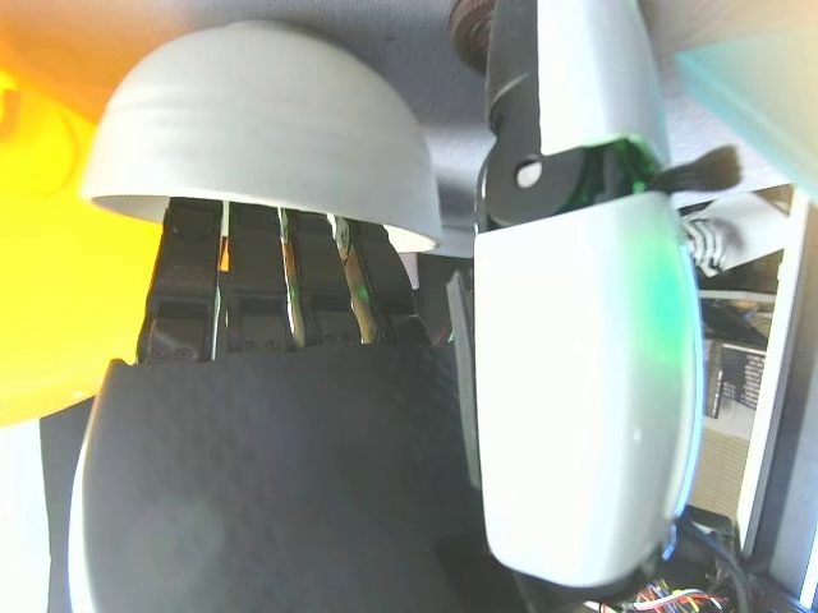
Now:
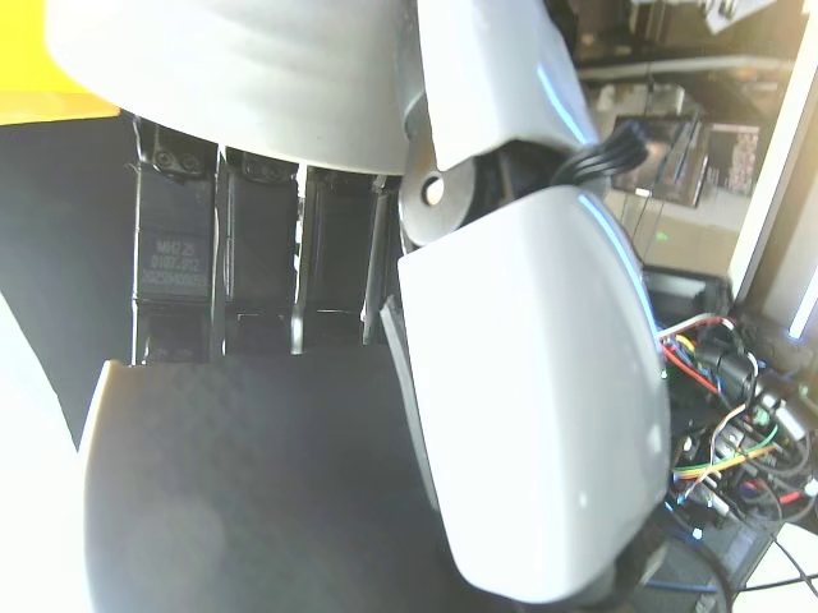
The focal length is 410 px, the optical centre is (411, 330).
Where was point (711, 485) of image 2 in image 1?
out of view
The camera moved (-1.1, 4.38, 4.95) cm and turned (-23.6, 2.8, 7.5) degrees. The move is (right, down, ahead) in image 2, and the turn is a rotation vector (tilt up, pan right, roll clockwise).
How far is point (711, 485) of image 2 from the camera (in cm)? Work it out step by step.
In image 1: out of view, so can't triangulate
Depth: about 38.2 cm
